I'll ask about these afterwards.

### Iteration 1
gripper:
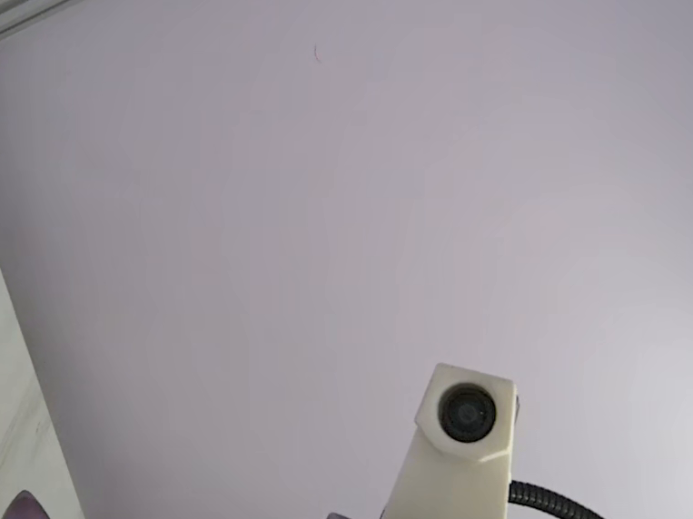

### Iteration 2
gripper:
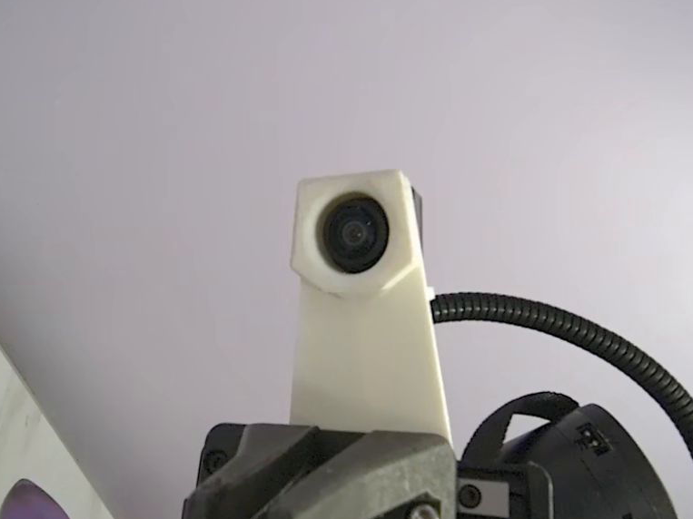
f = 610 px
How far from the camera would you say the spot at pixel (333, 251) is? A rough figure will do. 0.19m
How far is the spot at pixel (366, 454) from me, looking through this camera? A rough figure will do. 0.14m
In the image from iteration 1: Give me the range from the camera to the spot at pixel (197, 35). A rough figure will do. 0.66m
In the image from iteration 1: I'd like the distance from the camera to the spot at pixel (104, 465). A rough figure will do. 0.67m
